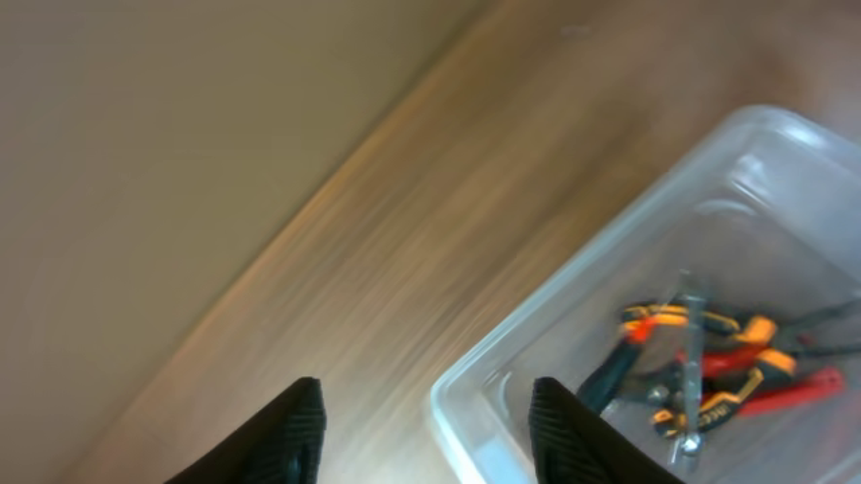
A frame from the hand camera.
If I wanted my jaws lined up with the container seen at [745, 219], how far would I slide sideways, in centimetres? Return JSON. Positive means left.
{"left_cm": -26.3}

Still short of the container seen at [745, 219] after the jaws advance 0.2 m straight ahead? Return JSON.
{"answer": true}

